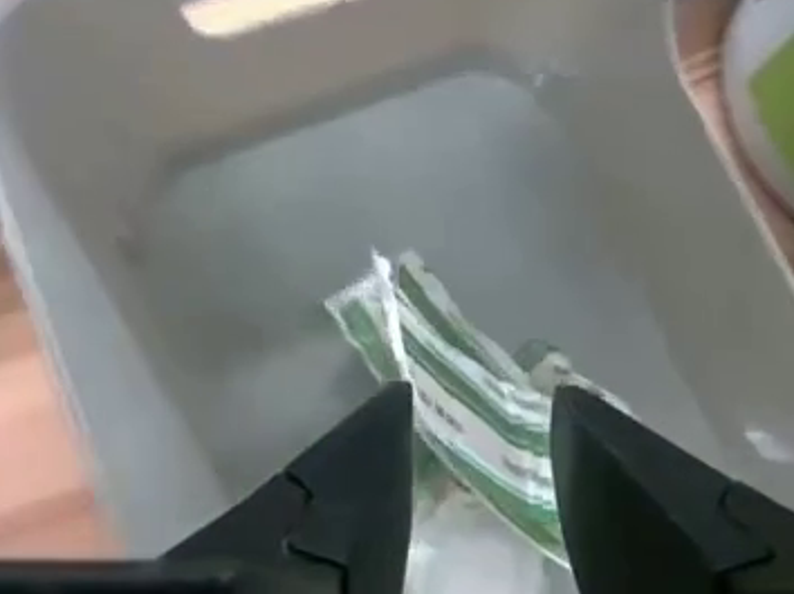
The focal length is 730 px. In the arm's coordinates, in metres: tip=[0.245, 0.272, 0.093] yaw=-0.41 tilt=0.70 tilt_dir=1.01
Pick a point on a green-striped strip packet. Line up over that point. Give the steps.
Green-striped strip packet: at (460, 400)
Where the gripper would land: (433, 474)
Gap right in the image ≈ 0.006 m
Gap up in the image ≈ 0.016 m
Image right, in the arm's axes = (cos(yaw), sin(yaw)) = (cos(-0.41), sin(-0.41)) = (0.917, -0.399)
Image up, in the arm's axes = (-sin(yaw), cos(yaw)) = (0.399, 0.917)
Move = gap right * image right + gap up * image up = 0.006 * (0.917, -0.399) + 0.016 * (0.399, 0.917) = (0.012, 0.012) m
Target = tip + move = (0.245, 0.272) + (0.012, 0.012) = (0.257, 0.284) m
Distance to move = sqrt(0.012^2 + 0.012^2) = 0.017 m
Lined up to begin with (within 0.02 m)? 0.017 < 0.02, so yes
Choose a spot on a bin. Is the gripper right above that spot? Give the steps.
Bin: at (126, 140)
Where the gripper would land: (433, 474)
Gap right in the image ≈ -0.072 m
Gap up in the image ≈ 0.069 m
Image right, in the arm's axes = (cos(yaw), sin(yaw)) = (cos(-0.41), sin(-0.41)) = (0.917, -0.399)
Image up, in the arm's axes = (-sin(yaw), cos(yaw)) = (0.399, 0.917)
Move = gap right * image right + gap up * image up = -0.072 * (0.917, -0.399) + 0.069 * (0.399, 0.917) = (-0.038, 0.092) m
Target = tip + move = (0.245, 0.272) + (-0.038, 0.092) = (0.207, 0.364) m
Distance to move = sqrt((-0.038)^2 + 0.092^2) = 0.100 m
Lined up (within 0.02 m)? 0.100 >= 0.02, so no
